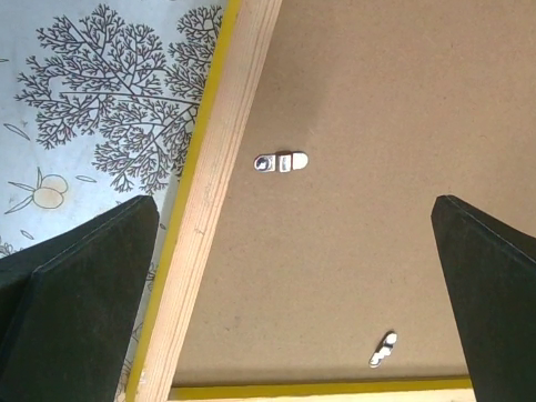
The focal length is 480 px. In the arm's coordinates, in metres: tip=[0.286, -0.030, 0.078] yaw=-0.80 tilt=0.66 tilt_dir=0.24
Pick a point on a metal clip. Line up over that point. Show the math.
Metal clip: at (283, 162)
Where the gripper would land: (245, 142)
Error right in the image ≈ 0.017 m
Error up in the image ≈ -0.011 m
Image right, in the arm's axes = (cos(yaw), sin(yaw)) = (cos(-0.80), sin(-0.80)) = (0.697, -0.717)
Image up, in the arm's axes = (-sin(yaw), cos(yaw)) = (0.717, 0.697)
Move = error right × image right + error up × image up = 0.017 × (0.697, -0.717) + (-0.011) × (0.717, 0.697) = (0.004, -0.020) m
Target = tip + move = (0.286, -0.030) + (0.004, -0.020) = (0.290, -0.050) m
Length of the move = √(0.004² + (-0.020)²) = 0.02040 m
Lined up before the move (within 0.02 m)? 0.02040 ≥ 0.02, so no
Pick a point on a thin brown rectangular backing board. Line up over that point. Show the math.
Thin brown rectangular backing board: at (522, 12)
Where the gripper would land: (245, 142)
Error right in the image ≈ 0.140 m
Error up in the image ≈ 0.052 m
Image right, in the arm's axes = (cos(yaw), sin(yaw)) = (cos(-0.80), sin(-0.80)) = (0.697, -0.717)
Image up, in the arm's axes = (-sin(yaw), cos(yaw)) = (0.717, 0.697)
Move = error right × image right + error up × image up = 0.140 × (0.697, -0.717) + 0.052 × (0.717, 0.697) = (0.135, -0.064) m
Target = tip + move = (0.286, -0.030) + (0.135, -0.064) = (0.421, -0.094) m
Length of the move = √(0.135² + (-0.064)²) = 0.149 m
Lined up before the move (within 0.02 m)? 0.149 ≥ 0.02, so no
